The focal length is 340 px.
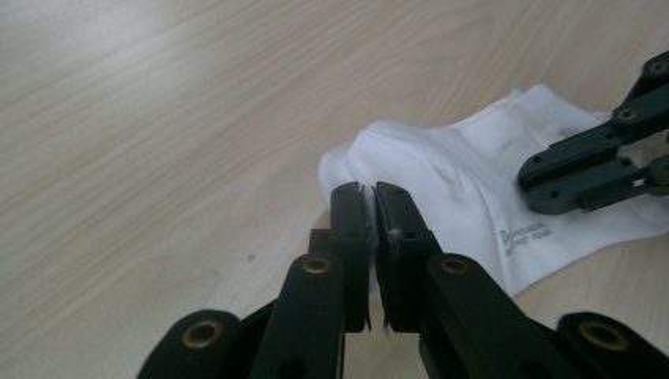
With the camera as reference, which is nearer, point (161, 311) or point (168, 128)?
point (161, 311)

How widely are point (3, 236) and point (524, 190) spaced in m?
0.221

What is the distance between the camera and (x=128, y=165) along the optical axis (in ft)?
0.512

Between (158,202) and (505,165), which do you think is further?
(505,165)

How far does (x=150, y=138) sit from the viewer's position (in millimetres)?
164

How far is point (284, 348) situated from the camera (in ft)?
0.169

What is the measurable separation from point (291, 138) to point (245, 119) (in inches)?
1.02

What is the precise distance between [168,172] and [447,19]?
0.660 ft

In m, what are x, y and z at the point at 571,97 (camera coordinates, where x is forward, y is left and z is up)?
(0.211, -0.147, 0.057)

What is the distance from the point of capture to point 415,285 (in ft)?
0.253

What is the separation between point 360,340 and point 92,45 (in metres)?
0.205

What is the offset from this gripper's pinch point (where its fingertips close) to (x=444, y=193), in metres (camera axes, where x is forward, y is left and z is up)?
(0.021, -0.033, 0.006)

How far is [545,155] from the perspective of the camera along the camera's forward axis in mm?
147

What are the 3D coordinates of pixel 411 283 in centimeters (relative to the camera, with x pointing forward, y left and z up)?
(7.7, -1.7, -2.1)

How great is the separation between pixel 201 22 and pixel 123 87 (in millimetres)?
62

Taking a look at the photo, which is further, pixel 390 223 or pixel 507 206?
pixel 507 206

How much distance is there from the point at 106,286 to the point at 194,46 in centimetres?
13.4

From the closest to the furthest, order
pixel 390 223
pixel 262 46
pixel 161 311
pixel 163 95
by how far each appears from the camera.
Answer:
pixel 390 223 < pixel 161 311 < pixel 163 95 < pixel 262 46

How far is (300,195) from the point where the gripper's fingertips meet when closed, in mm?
53

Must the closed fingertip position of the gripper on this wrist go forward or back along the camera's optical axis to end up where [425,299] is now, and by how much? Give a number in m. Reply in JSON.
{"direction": "back", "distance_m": 0.037}

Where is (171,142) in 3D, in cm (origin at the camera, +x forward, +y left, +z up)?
(16.4, 7.9, 2.3)

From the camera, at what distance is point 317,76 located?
7.64 inches

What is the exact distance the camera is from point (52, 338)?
0.401 ft

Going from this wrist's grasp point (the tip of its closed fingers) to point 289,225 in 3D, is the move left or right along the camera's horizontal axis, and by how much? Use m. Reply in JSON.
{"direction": "left", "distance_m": 0.030}

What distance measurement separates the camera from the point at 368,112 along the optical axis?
0.610 ft

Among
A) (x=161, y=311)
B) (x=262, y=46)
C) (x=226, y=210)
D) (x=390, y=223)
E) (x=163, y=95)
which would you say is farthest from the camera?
(x=262, y=46)

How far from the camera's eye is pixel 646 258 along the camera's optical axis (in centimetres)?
16.5
